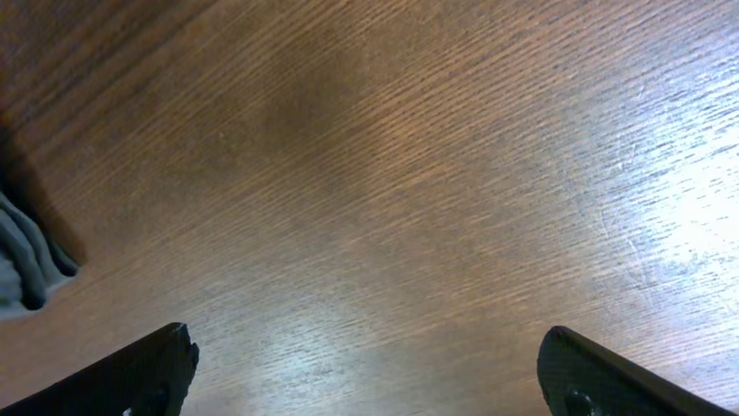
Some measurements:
[request] Which way, and how far, should the hand shift sideways to be centered on the grey-olive garment at column 37, row 267, in m?
[reply] 0.204 meters to the left.
[request] Does the TCP fall short of the grey-olive garment at column 37, row 267 after 0.2 meters along its heading? Write 1 for yes and 0 for no.
[reply] 0
